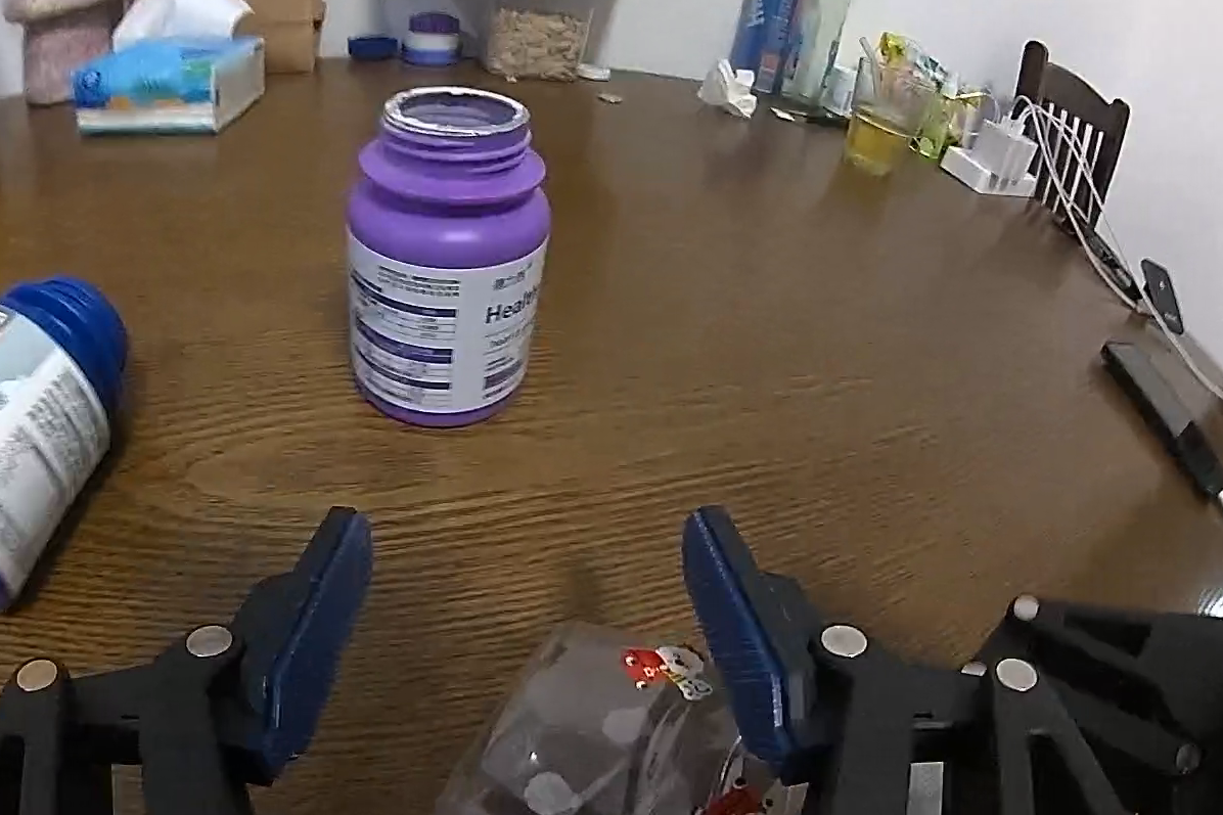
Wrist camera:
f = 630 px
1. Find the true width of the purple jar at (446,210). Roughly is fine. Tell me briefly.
I'd put it at 0.06 metres.
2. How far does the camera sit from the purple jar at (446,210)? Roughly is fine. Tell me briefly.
0.16 metres, roughly.
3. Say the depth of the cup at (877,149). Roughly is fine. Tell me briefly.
Around 0.53 metres.
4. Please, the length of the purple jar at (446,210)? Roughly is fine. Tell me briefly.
Looks like 0.11 metres.
